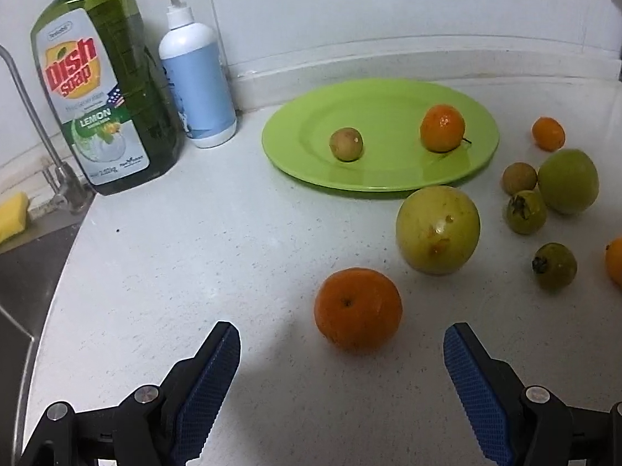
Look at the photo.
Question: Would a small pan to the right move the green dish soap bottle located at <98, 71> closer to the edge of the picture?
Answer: Yes

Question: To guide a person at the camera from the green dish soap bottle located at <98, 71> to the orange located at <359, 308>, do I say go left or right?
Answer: Right

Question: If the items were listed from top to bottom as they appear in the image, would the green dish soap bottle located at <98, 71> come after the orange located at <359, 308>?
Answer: No

